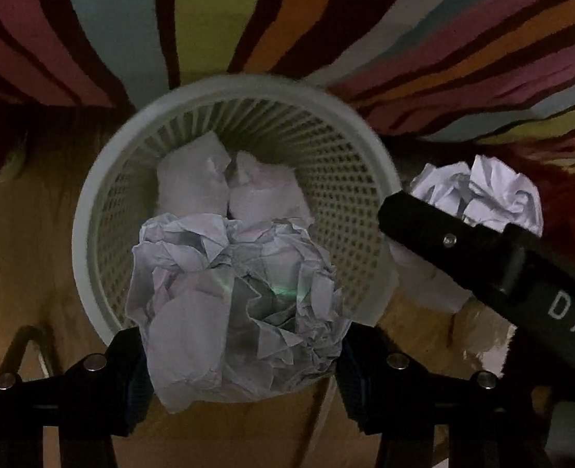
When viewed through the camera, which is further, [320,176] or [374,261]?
[320,176]

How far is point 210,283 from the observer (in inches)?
3.03

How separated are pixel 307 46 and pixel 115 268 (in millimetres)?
208

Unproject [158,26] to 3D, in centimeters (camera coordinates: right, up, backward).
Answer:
(-5.2, 8.8, -10.6)

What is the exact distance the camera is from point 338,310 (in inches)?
3.60

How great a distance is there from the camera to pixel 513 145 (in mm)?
268

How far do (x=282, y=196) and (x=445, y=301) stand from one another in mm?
240

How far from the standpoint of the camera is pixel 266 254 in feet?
0.297

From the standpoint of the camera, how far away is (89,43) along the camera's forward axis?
0.105 m

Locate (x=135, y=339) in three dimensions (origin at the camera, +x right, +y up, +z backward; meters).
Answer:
(-0.045, -0.032, -0.085)

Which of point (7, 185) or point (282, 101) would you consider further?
point (7, 185)

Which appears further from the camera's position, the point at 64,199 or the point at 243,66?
the point at 64,199

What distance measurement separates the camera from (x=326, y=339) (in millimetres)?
88

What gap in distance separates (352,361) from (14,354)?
408 mm

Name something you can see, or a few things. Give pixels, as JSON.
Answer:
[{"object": "mesh basket", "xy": [369, 210]}]

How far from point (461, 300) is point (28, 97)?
0.280 meters

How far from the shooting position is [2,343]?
347mm

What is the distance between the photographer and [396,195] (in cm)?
11.9
